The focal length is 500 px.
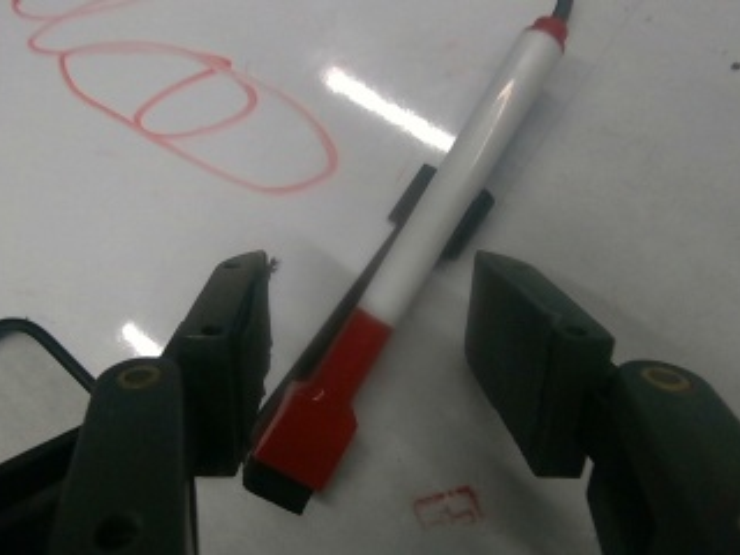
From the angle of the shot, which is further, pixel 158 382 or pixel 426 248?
pixel 426 248

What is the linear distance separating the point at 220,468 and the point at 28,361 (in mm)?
95

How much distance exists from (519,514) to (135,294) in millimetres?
107

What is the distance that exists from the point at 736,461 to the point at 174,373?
0.067m

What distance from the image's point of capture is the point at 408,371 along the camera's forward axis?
0.118m

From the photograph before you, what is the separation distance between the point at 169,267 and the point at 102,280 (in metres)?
0.021

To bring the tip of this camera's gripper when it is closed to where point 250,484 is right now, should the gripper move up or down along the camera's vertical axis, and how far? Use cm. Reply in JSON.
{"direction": "down", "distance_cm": 3.7}

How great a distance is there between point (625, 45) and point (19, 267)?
173mm

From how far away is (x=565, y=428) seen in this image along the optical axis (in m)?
0.075

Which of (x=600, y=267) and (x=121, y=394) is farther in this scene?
(x=600, y=267)

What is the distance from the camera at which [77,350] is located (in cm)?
13.0

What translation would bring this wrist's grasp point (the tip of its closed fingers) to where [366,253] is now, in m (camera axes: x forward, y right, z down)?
(0.011, -0.001, -0.012)

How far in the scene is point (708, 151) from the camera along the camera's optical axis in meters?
0.119

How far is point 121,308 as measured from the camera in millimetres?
130

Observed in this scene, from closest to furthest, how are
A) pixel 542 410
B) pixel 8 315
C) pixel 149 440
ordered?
pixel 149 440 → pixel 542 410 → pixel 8 315

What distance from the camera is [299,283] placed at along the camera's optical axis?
0.124m

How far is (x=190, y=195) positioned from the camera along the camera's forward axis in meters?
0.134

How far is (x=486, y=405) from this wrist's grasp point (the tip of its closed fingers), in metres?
0.034

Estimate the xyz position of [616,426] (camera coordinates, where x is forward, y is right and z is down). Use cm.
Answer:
(6.7, 3.2, 1.9)

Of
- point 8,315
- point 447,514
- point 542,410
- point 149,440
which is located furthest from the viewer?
point 8,315

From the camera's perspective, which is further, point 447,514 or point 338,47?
point 338,47

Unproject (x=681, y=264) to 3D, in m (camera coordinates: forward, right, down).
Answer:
(0.114, 0.067, -0.003)

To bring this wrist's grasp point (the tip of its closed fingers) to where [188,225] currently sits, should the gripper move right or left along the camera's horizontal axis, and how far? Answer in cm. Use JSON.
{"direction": "left", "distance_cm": 4.9}

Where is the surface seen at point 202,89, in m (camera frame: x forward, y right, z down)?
(0.141, -0.048, -0.054)

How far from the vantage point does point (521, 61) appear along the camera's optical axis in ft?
0.380

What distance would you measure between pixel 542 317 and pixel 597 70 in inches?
3.24

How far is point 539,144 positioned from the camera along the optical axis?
12.5 centimetres
